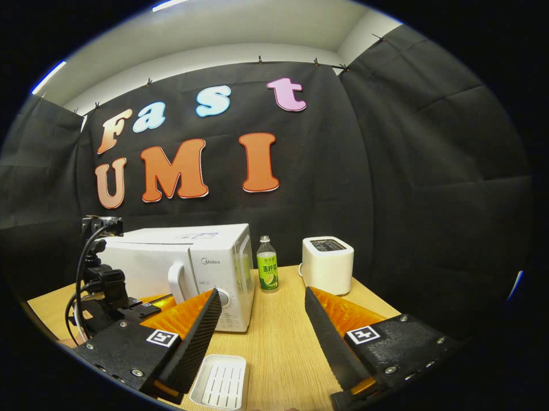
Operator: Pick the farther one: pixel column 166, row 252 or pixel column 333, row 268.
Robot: Pixel column 333, row 268.
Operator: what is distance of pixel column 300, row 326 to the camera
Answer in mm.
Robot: 318mm.
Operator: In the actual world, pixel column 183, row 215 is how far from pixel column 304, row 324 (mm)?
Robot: 669mm.
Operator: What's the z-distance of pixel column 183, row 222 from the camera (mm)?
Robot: 724mm.
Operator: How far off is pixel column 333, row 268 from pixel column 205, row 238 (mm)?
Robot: 315mm.
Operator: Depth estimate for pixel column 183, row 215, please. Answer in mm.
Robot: 724mm.
